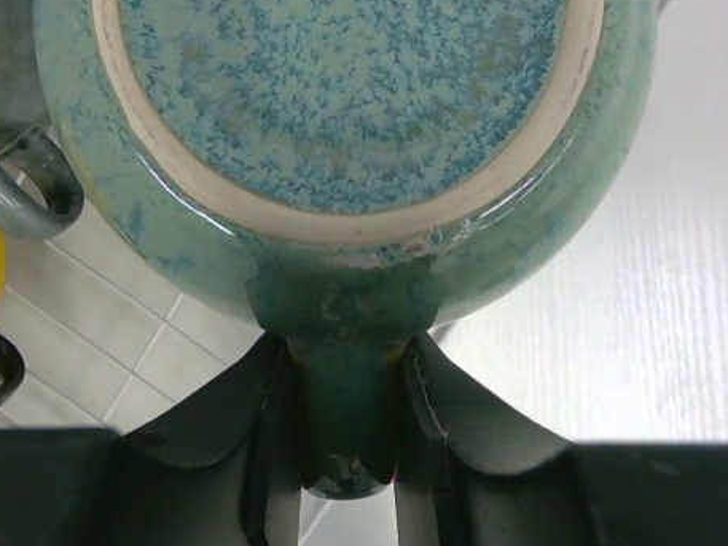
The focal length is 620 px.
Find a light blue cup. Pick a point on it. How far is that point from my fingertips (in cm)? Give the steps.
Where the fingertips would meet: at (348, 324), depth ≈ 14.9 cm
Light blue cup: at (344, 88), depth ≈ 8.6 cm
Forward = object depth - fingertip depth = 8.6 - 14.9 = -6.3 cm
Right of the fingertips ≈ -0.1 cm
Down from the fingertips ≈ -4.1 cm
Total distance = sqrt(forward^2 + right^2 + down^2) = sqrt((-6.3)^2 + (-0.1)^2 + (-4.1)^2) = 7.5 cm
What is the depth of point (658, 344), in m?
0.286
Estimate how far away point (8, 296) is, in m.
0.306
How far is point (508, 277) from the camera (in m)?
0.096
